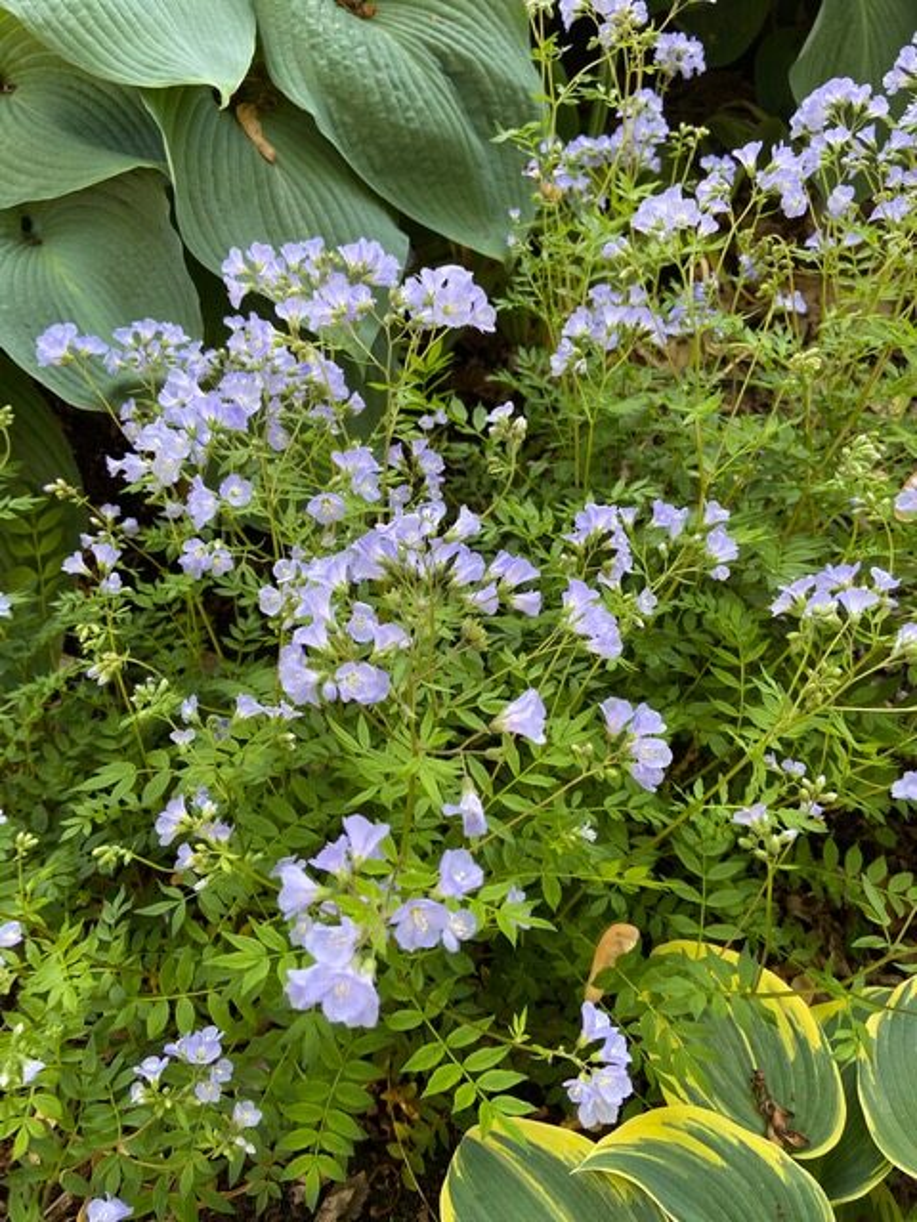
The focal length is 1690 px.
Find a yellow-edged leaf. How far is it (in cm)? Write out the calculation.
Position in the image: (709, 1169)
Edge pixels: (602, 1138), (830, 1205)
Size in the image = sqrt((830 - 602)^2 + (1205 - 1138)^2) = 238 px
Physical size: about 9.8 cm
Distance = focal length * physical size / size in the image = 1690 * 9.8 / 238 = 69.6 cm
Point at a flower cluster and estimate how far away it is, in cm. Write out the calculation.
Position in the image: (371, 913)
Edge pixels: (287, 982), (486, 823)
Size in the image = sqrt((486 - 287)^2 + (982 - 823)^2) = 255 px
Physical size: about 8.6 cm
Distance = focal length * physical size / size in the image = 1690 * 8.6 / 255 = 57.0 cm
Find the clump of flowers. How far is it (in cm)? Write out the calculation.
Position in the image: (600, 1072)
Edge pixels: (598, 1127), (602, 1011)
Size in the image = sqrt((602 - 598)^2 + (1127 - 1011)^2) = 116 px
Physical size: about 4.4 cm
Distance = focal length * physical size / size in the image = 1690 * 4.4 / 116 = 64.1 cm
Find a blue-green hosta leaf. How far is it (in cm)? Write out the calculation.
Position in the image: (262, 180)
Edge pixels: (148, 104), (405, 239)
Size in the image = sqrt((405 - 148)^2 + (239 - 104)^2) = 290 px
Physical size: about 17.9 cm
Distance = focal length * physical size / size in the image = 1690 * 17.9 / 290 = 104.3 cm
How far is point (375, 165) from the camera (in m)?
1.053
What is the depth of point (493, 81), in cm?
108.6
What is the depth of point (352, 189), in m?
1.059
